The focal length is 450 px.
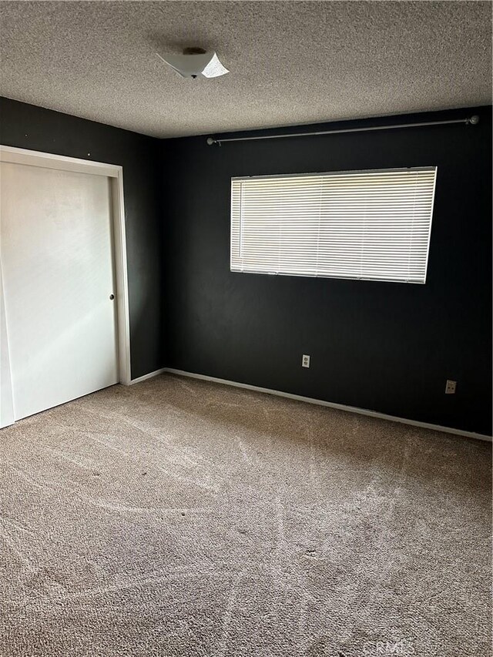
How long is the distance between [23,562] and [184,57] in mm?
2463

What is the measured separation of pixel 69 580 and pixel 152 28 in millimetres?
2417

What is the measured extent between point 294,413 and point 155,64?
273cm

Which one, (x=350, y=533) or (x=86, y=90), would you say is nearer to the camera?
(x=350, y=533)

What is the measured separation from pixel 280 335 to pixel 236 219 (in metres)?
1.15

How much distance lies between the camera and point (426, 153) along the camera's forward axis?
328 cm

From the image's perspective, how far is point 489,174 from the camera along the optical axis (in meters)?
3.10

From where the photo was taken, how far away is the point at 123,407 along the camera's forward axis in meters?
3.91

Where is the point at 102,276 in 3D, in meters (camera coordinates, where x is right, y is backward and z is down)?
(-1.33, -4.14, -0.48)

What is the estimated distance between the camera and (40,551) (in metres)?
2.18

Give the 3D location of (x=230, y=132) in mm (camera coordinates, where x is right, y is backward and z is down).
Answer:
(-142, -4043, -1763)

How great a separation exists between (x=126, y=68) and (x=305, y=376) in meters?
2.74

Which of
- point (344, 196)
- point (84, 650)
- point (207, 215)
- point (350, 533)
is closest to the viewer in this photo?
point (84, 650)

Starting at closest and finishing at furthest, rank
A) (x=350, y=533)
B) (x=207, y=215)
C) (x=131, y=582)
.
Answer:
(x=131, y=582), (x=350, y=533), (x=207, y=215)

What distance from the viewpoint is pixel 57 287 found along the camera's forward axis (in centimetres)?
371

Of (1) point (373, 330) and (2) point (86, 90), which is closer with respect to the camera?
(2) point (86, 90)

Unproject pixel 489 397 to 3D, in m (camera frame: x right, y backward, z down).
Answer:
(1.80, -3.34, 0.51)

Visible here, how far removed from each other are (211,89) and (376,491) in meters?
2.65

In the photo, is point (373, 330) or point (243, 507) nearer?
point (243, 507)

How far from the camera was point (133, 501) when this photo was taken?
2586 millimetres

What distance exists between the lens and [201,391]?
14.2ft

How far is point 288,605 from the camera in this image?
1.90 m

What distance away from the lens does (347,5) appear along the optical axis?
1.66 meters
